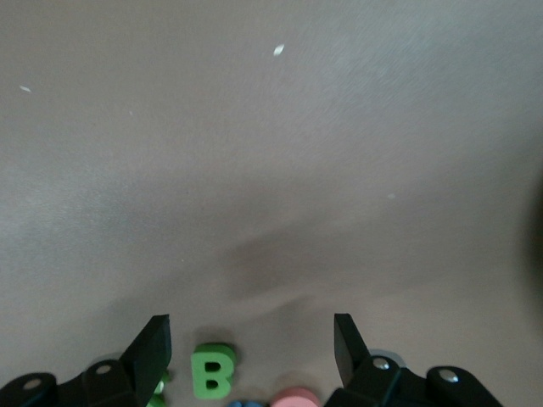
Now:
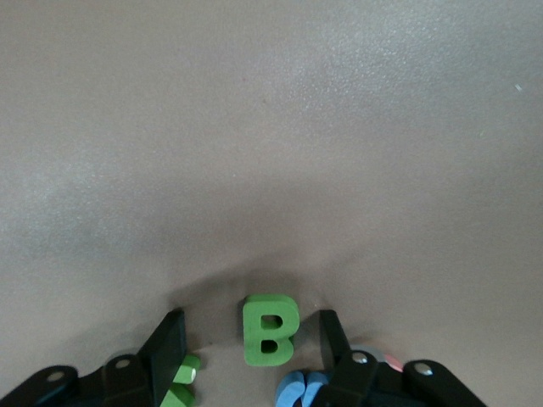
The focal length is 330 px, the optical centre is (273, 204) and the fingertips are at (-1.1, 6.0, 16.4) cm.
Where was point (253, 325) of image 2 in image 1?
[199, 369]
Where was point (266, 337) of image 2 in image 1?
[209, 377]
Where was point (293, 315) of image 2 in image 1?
[229, 363]
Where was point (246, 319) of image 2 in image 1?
[194, 364]
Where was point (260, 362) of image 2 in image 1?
[206, 396]
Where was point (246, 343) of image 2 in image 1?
[194, 382]
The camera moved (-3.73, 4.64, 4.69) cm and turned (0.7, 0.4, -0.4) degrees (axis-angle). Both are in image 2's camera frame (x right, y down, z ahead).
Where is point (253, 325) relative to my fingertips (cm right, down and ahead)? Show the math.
Same point in image 1: (199, 369)
Lens distortion: small
With the camera's turn undone = (199, 369) rotated by (-0.7, -0.4, 0.4) degrees = (195, 374)
Parallax in x = 195 − 253 = -58 px
Pixels from centre = 195 − 273 = -78 px
Depth = (focal length × move right − pixels from centre × move ahead) / parallax = (330 × (-3.73) − (-78) × 4.69) / (-58) = (-1230.9 − (-365.82)) / (-58) = -865.08 / (-58) = 14.9 cm
Right of the camera = (x − centre x) × depth / focal length = (253 − 273) × 14.9 / 330 = -0.9 cm
Down from the camera = (y − centre y) × depth / focal length = (325 − 204) × 14.9 / 330 = 5.5 cm
Offset = (right, down, depth) − fingertips = (-0.9, 5.5, 14.9) − (-1.1, 6.0, 16.4) = (0.2, -0.5, -1.5) cm
Between the fingers? yes
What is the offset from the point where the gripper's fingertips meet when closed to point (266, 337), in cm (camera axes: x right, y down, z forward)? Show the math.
Same point in image 1: (209, 377)
Lens distortion: small
With the camera's turn undone = (209, 377) rotated by (-0.7, -0.4, 0.4) degrees = (205, 382)
Parallax in x = 205 − 266 = -61 px
Pixels from centre = 205 − 273 = -68 px
Depth = (focal length × move right − pixels from centre × move ahead) / parallax = (330 × (-3.73) − (-68) × 4.69) / (-61) = (-1230.9 − (-318.92)) / (-61) = -911.98 / (-61) = 15.0 cm
Right of the camera = (x − centre x) × depth / focal length = (266 − 273) × 15.0 / 330 = -0.3 cm
Down from the camera = (y − centre y) × depth / focal length = (337 − 204) × 15.0 / 330 = 6.0 cm
Offset = (right, down, depth) − fingertips = (-0.3, 6.0, 15.0) − (-1.1, 6.0, 16.4) = (0.8, 0.0, -1.4) cm
Between the fingers? yes
